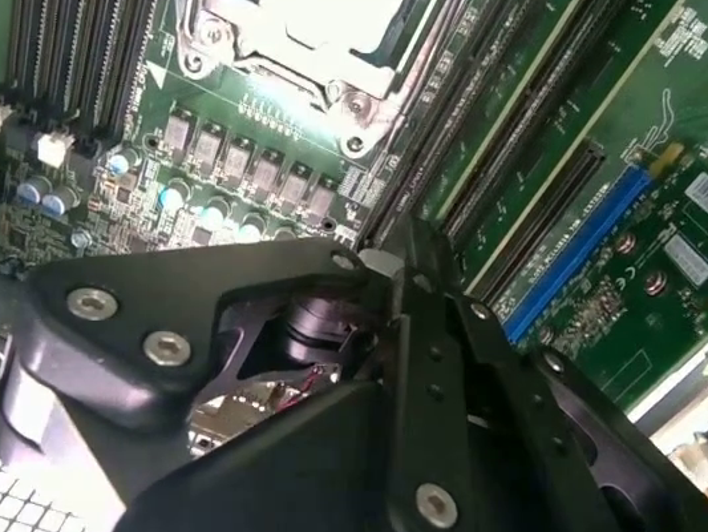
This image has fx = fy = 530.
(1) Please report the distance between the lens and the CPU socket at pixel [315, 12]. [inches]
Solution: Roughly 5.9 in
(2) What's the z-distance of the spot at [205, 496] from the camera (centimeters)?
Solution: Roughly 6.0 cm
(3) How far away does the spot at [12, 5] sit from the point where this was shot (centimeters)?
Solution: Roughly 16.3 cm
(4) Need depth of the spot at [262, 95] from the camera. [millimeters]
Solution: Roughly 169 mm
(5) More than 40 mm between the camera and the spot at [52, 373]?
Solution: Yes
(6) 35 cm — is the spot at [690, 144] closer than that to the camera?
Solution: Yes
